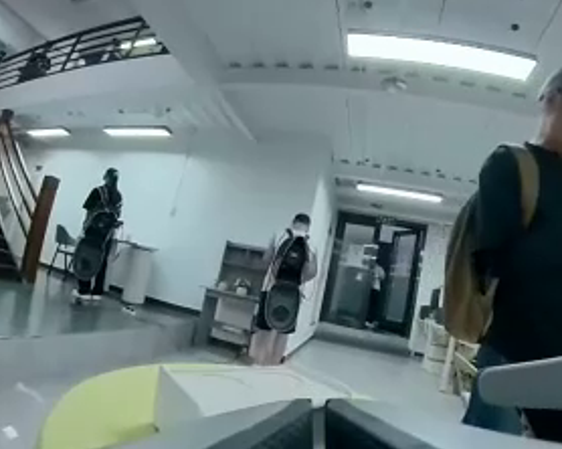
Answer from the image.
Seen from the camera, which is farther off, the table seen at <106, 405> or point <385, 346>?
Point <385, 346>
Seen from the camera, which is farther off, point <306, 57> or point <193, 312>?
Point <193, 312>
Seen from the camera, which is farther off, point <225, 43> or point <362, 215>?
Point <362, 215>
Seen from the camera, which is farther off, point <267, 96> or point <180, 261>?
Point <180, 261>
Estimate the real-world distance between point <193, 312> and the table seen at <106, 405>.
3.63 metres
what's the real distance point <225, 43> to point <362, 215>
3.67 metres
